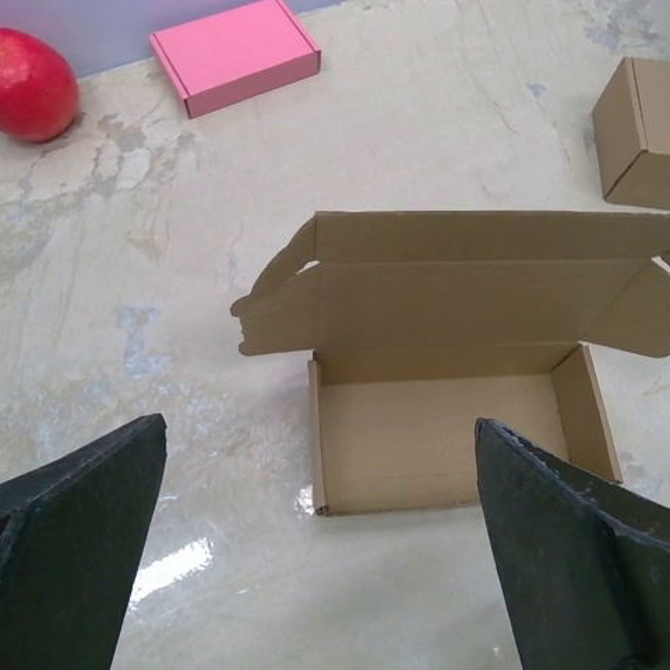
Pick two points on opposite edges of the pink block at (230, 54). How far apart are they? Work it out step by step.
Physical size ≈ 12.7 cm
Opposite edges: (171, 76), (304, 28)
Apparent size = √((304 - 171)² + (76 - 28)²) = 141 px
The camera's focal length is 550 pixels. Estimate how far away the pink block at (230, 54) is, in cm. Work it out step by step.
Distance from the camera = focal length · physical size / apparent size = 550 · 12.7 / 141 = 49.5 cm
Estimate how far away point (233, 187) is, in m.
0.446
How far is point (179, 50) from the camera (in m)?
0.467
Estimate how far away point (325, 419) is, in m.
0.377
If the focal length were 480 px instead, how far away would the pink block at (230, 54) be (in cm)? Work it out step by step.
Distance from the camera = focal length · physical size / apparent size = 480 · 12.7 / 141 = 43.2 cm
